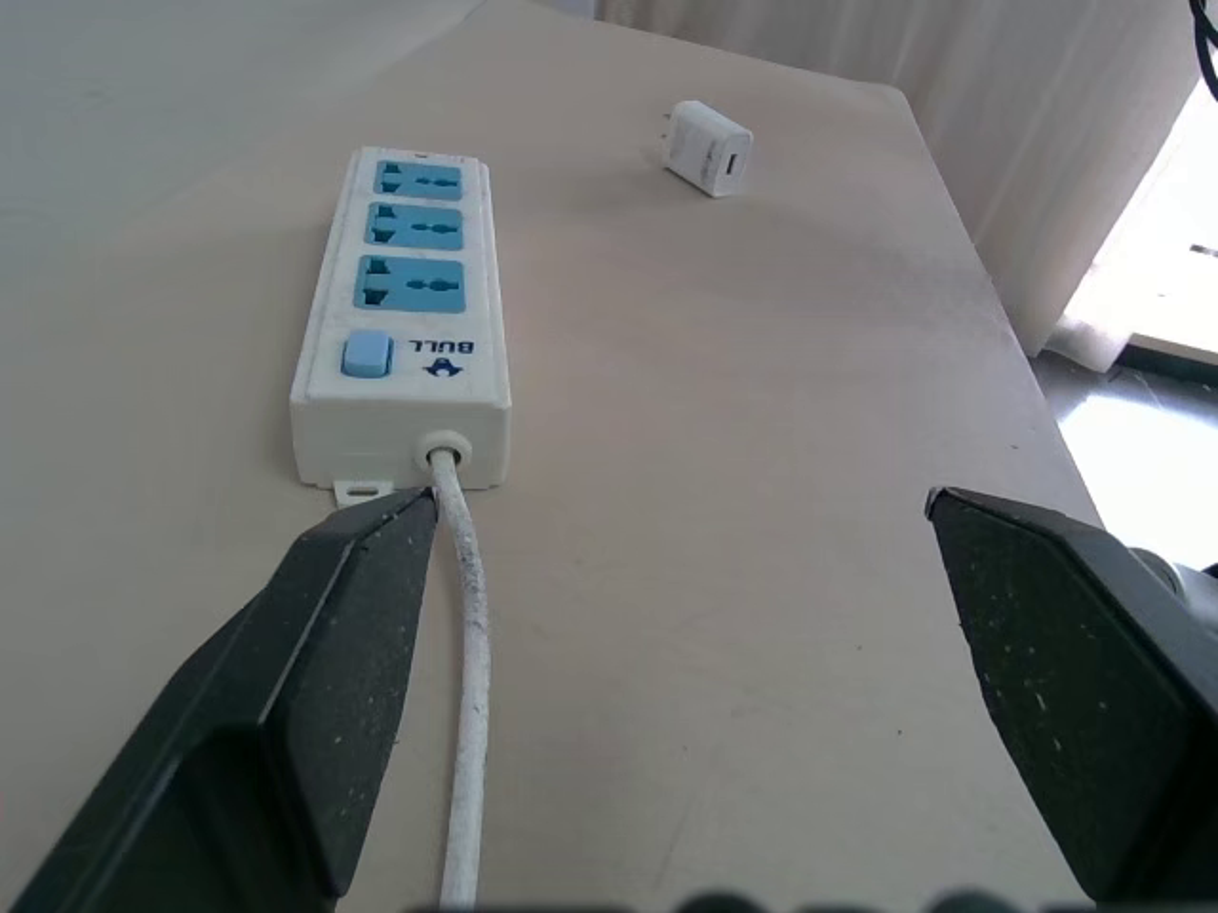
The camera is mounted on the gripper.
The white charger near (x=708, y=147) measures 4.7 cm across.
